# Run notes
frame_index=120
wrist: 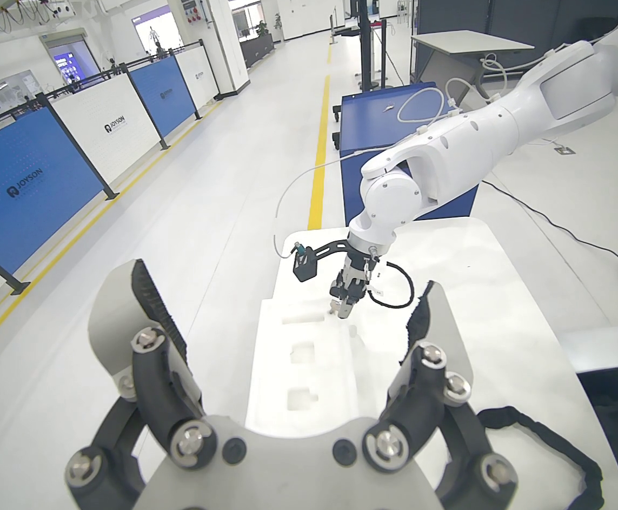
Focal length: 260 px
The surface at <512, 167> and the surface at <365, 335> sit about 2.2 m from each other.
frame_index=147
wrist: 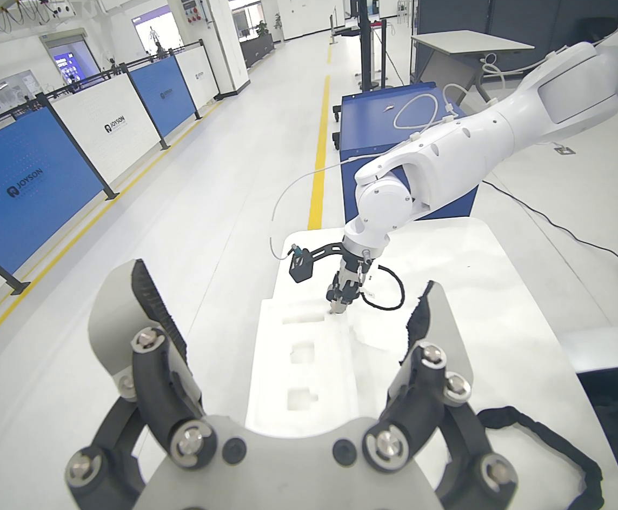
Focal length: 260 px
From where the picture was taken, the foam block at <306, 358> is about 0.5 m away.
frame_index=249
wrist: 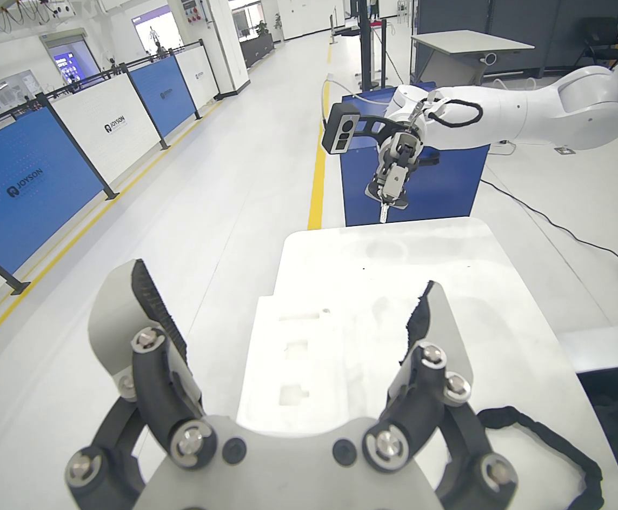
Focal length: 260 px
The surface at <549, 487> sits 0.3 m from the camera.
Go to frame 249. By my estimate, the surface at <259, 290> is 1.5 m from the camera.
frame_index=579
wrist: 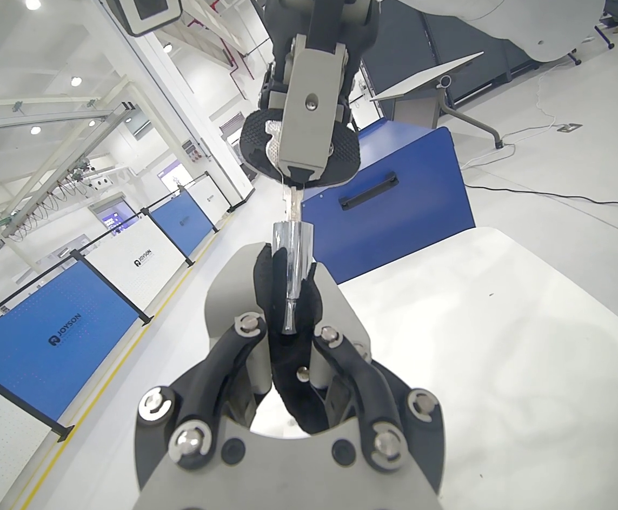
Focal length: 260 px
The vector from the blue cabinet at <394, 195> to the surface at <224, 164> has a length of 6.2 m.
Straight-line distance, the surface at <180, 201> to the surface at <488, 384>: 5.3 m.
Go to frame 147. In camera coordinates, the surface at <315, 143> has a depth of 3.0 m.
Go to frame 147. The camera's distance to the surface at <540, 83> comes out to 0.3 m.
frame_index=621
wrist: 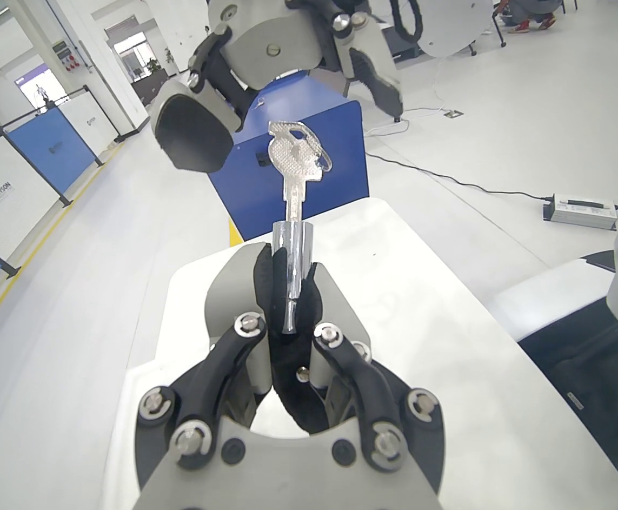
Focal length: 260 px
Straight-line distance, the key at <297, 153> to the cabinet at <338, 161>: 0.6 m.
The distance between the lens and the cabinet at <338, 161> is 0.7 m.
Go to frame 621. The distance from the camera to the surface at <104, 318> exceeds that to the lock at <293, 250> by 1.4 m.
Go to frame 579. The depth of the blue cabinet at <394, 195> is 0.6 m.
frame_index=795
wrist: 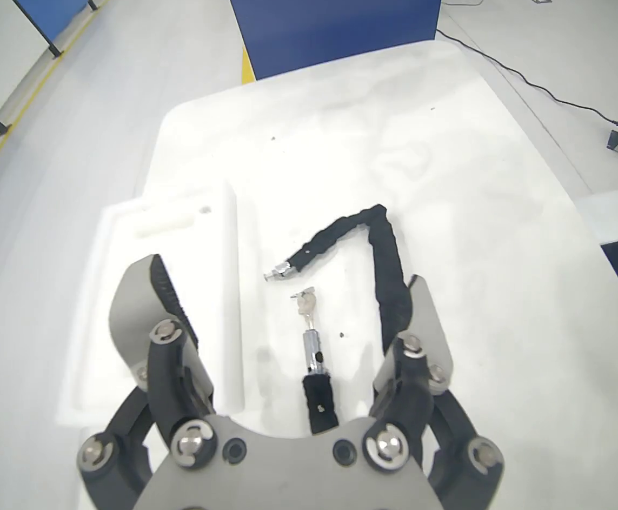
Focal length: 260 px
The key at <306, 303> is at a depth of 0.3 m.
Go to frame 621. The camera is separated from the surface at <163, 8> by 4.9 m.
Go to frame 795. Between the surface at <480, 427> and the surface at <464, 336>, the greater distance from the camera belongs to the surface at <464, 336>.
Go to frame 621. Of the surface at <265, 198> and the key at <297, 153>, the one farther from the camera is the surface at <265, 198>.
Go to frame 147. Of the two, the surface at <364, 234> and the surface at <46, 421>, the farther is the surface at <46, 421>.
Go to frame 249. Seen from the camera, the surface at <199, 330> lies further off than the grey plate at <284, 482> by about 1.3 m.
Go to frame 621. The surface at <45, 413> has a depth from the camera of 1.1 m.
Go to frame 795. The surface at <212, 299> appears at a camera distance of 0.3 m.
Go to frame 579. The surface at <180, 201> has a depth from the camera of 4.8 m.
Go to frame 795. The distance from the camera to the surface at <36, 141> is 1.9 m.
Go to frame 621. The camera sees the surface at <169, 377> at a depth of 0.4 m.
